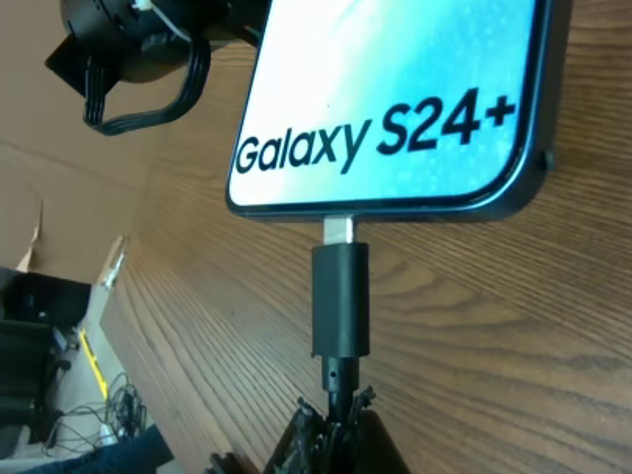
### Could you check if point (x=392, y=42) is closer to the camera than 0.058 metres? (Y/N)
N

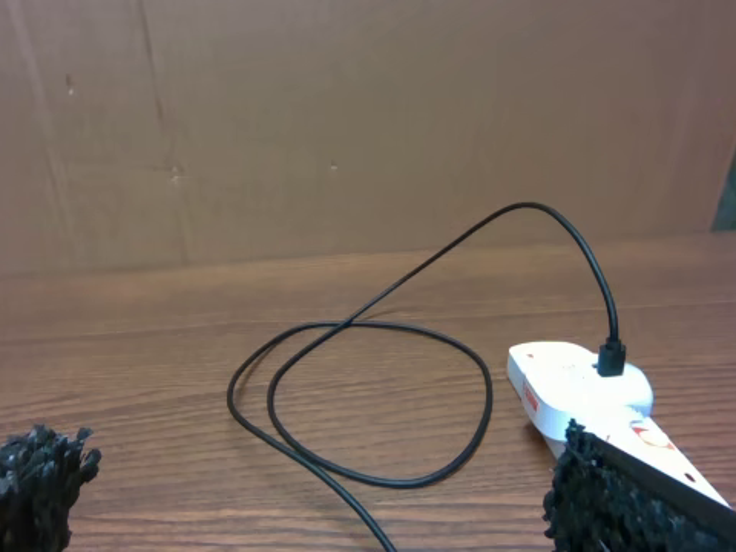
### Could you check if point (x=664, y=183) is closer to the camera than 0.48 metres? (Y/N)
N

